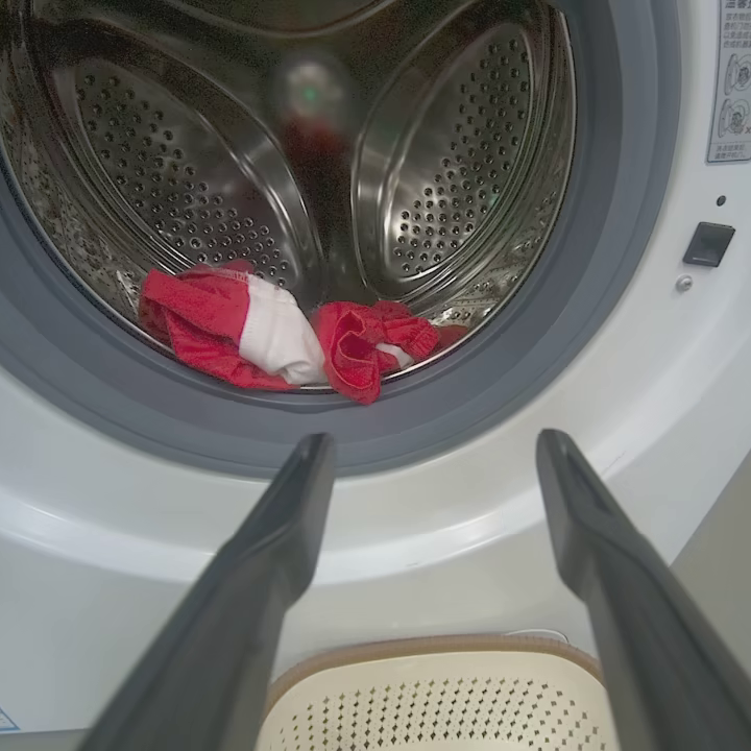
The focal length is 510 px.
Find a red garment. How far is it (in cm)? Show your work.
Pixel: (357, 330)
Opposite edges: (338, 302), (394, 369)
Size in the image = √((394 - 338)² + (369 - 302)²) = 87 px
Actual size ≈ 6.0 cm
Depth = focal length · actual size / size in the image = 510 · 6.0 / 87 = 35.2 cm
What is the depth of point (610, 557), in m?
0.075
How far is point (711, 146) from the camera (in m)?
0.240
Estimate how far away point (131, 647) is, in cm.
36.2
